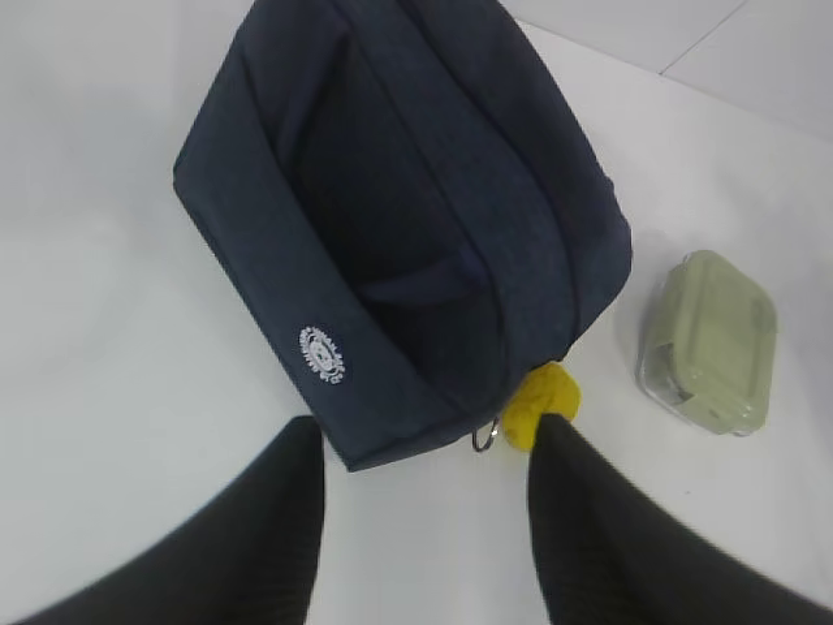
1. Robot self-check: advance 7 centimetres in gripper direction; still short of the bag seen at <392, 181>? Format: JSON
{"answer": true}
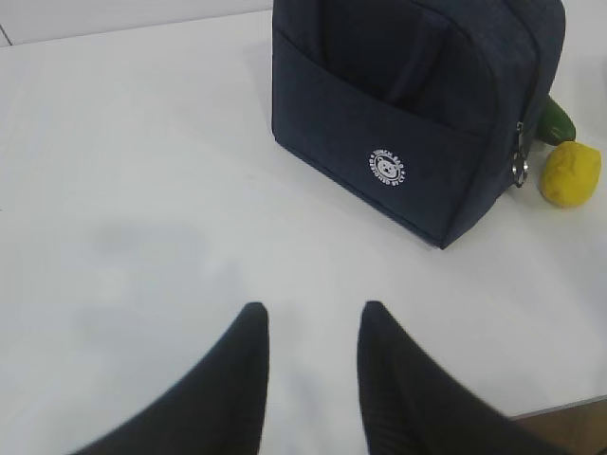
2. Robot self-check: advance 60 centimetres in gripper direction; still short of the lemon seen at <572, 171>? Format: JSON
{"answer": false}
